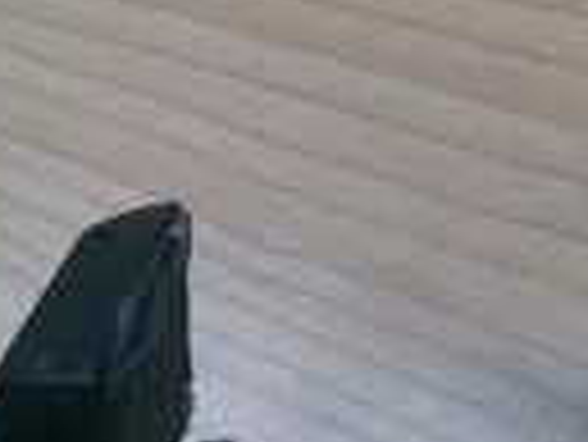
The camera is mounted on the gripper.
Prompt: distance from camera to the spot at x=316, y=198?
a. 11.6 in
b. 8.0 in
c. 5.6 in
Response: c. 5.6 in

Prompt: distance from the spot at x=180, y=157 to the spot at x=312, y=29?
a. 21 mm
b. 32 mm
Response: b. 32 mm

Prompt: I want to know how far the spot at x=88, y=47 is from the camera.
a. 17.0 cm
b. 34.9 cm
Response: a. 17.0 cm

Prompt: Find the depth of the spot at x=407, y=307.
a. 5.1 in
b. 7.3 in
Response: a. 5.1 in

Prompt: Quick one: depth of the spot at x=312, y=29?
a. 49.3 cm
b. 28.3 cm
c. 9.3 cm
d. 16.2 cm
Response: d. 16.2 cm

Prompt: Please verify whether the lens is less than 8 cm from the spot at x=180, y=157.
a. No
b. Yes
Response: a. No

